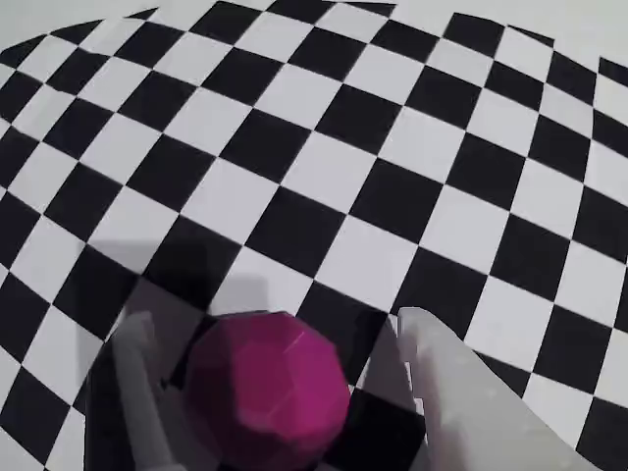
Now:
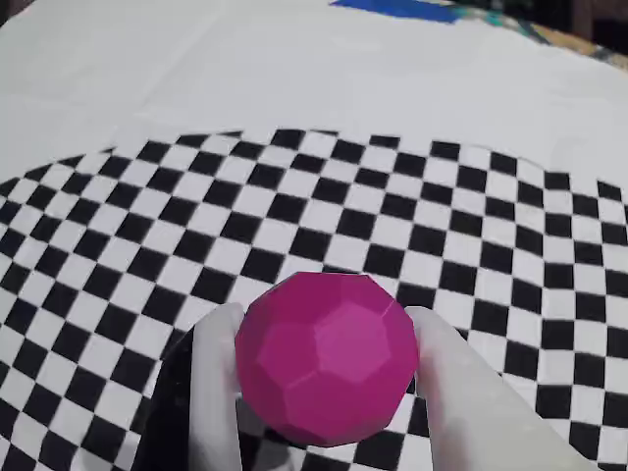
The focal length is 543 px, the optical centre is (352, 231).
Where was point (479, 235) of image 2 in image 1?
out of view
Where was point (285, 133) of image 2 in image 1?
[469, 23]
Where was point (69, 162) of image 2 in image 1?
[71, 34]
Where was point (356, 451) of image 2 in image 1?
out of view
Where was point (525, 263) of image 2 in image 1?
out of view
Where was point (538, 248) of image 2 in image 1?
out of view
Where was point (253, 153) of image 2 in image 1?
[417, 47]
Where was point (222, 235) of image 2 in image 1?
[356, 211]
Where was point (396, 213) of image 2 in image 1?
out of view
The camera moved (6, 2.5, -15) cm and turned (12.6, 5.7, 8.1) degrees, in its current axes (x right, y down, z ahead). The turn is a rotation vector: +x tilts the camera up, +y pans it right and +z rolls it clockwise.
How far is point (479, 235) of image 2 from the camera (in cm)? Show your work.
Same point in image 1: out of view, so can't triangulate
Estimated depth ~ 30.1 cm
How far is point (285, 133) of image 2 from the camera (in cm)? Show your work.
Same point in image 1: (469, 23)
Lens distortion: too large to triangulate
Estimated depth ~ 34.6 cm
